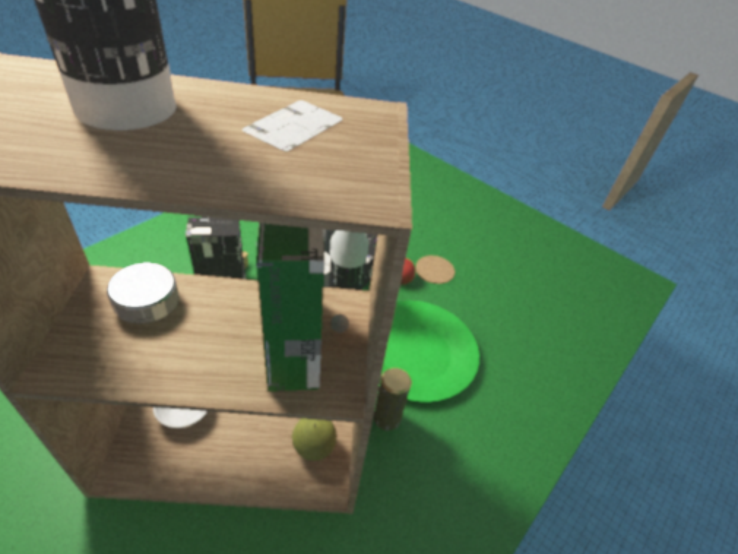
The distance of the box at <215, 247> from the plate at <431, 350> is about fifty centimetres.
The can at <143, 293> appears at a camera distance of sixty-five centimetres.
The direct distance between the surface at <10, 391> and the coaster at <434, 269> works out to ninety centimetres.
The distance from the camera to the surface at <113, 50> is forty centimetres.
